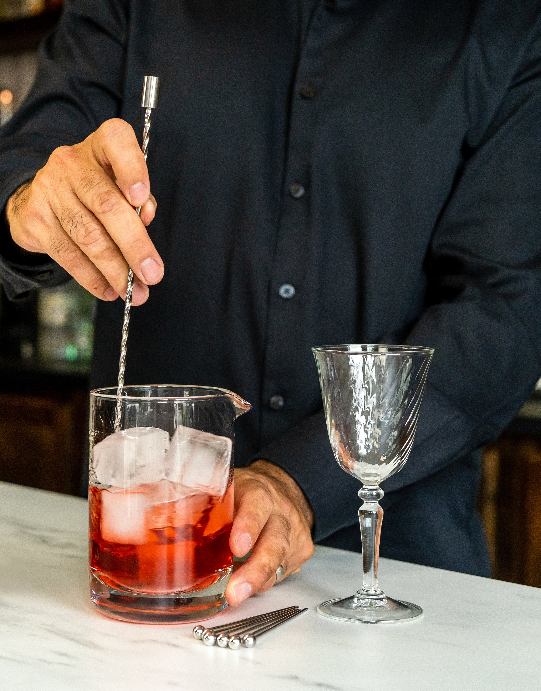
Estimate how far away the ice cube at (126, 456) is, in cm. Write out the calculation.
Edges: (93, 448), (168, 448)
Actual span ≈ 5.9 cm
Apparent span = 168 - 93 = 75 px
Focal length ≈ 780 px
Distance = focal length * actual span / apparent span = 780 * 5.9 / 75 = 61.4 cm
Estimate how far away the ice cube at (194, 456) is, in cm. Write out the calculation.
Edges: (167, 451), (229, 468)
Actual span ≈ 5.2 cm
Apparent span = sqrt((229 - 167)^2 + (468 - 451)^2) = 64 px
Distance = focal length * actual span / apparent span = 780 * 5.2 / 64 = 63.4 cm
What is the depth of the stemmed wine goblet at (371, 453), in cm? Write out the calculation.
Edges: (373, 344), (373, 623)
Actual span ≈ 24.2 cm
Apparent span = 623 - 344 = 279 px
Distance = focal length * actual span / apparent span = 780 * 24.2 / 279 = 67.7 cm
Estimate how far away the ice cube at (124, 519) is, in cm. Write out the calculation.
Edges: (125, 489), (125, 544)
Actual span ≈ 4.4 cm
Apparent span = 544 - 489 = 55 px
Distance = focal length * actual span / apparent span = 780 * 4.4 / 55 = 62.4 cm
